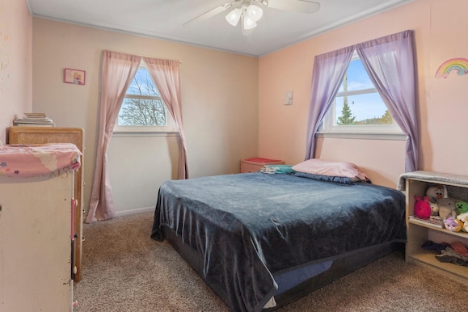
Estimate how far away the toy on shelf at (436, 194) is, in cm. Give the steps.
Edge pixels: (425, 193), (444, 193)
Physical size ≈ 17.3 cm
Size in pixels = 444 - 425 = 19 px
Focal length ≈ 250 px
Distance from the camera = focal length × physical size / size in pixels = 250 × 17.3 / 19 = 227.6 cm
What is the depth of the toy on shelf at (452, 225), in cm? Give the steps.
Edge pixels: (443, 224), (462, 224)
Physical size ≈ 14.5 cm
Size in pixels = 462 - 443 = 19 px
Distance from the camera = focal length × physical size / size in pixels = 250 × 14.5 / 19 = 190.8 cm
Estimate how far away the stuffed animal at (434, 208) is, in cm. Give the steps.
Edge pixels: (432, 199), (433, 218)
Physical size ≈ 15.9 cm
Size in pixels = √((433 - 432)² + (218 - 199)²) = 19 px
Distance from the camera = focal length × physical size / size in pixels = 250 × 15.9 / 19 = 209.2 cm
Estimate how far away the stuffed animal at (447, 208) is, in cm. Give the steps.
Edge pixels: (442, 198), (445, 218)
Physical size ≈ 17.5 cm
Size in pixels = √((445 - 442)² + (218 - 198)²) = 20 px
Distance from the camera = focal length × physical size / size in pixels = 250 × 17.5 / 20 = 218.8 cm
